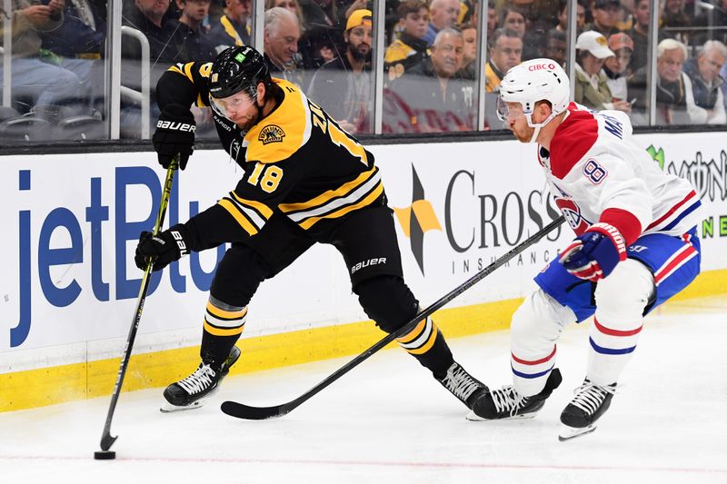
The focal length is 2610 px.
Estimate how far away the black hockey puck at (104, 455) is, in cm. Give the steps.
Endpoints: (93, 455), (116, 455)
Actual size ≈ 5.7 cm
Size in the image = 116 - 93 = 23 px
Distance = focal length * actual size / size in the image = 2610 * 5.7 / 23 = 646.8 cm
